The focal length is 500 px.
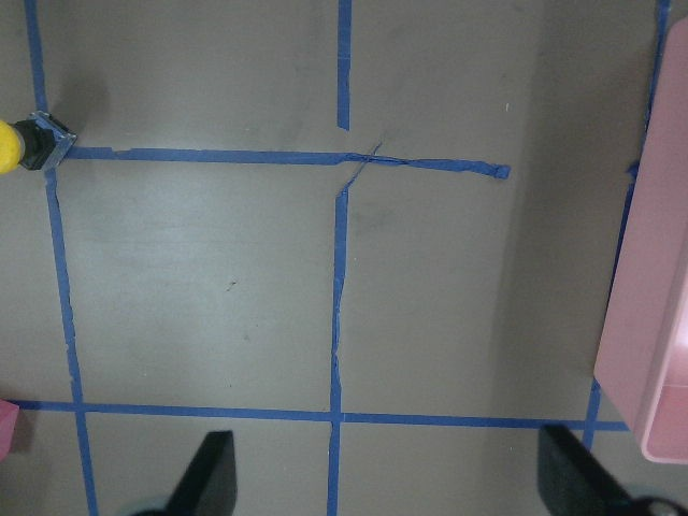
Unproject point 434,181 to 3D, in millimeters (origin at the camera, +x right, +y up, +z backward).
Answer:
(73, 64, -407)

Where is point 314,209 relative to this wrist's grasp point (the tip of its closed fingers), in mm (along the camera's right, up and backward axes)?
(-38, 100, -255)

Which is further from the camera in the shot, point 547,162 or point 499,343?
point 499,343

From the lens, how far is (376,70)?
38.7 centimetres

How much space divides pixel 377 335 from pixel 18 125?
32.4cm

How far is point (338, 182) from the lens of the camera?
40.9cm

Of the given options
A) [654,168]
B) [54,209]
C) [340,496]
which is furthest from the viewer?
[340,496]

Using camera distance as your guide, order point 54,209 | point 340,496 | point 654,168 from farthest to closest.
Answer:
point 340,496, point 54,209, point 654,168

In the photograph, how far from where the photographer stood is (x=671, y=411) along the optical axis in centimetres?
41.6

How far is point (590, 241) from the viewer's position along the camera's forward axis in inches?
16.40

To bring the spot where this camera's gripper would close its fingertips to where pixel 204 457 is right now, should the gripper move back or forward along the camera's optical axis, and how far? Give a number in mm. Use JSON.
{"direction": "back", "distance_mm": 32}

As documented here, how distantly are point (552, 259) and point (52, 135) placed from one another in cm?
41.5

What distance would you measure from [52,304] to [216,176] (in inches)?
7.56

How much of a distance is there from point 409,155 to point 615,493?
0.32 meters

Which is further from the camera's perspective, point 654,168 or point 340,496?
point 340,496

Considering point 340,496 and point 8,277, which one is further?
point 340,496

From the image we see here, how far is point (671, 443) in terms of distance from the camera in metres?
0.37

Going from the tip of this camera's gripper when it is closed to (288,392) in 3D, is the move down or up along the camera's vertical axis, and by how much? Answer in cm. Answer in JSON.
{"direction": "down", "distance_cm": 6.5}

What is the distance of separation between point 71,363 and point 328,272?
0.25 metres

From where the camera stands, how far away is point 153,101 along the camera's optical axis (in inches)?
15.62

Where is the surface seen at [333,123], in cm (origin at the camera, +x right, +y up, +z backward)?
(-0.9, 10.9, -39.8)

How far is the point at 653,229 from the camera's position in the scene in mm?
368

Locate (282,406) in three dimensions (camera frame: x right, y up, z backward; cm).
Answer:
(-5.9, -13.6, -46.3)

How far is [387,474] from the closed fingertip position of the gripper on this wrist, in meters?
0.35

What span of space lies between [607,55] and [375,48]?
177 mm

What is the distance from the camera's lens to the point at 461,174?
40.6 cm

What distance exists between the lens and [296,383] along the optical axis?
45.7cm
